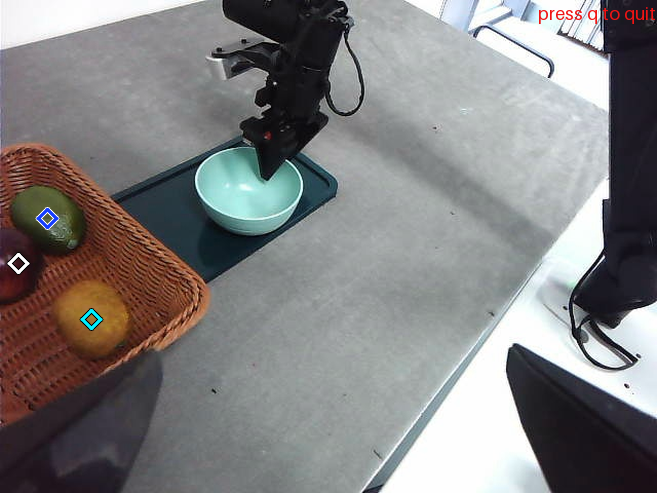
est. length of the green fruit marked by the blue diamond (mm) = 76
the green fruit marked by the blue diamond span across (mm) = 49
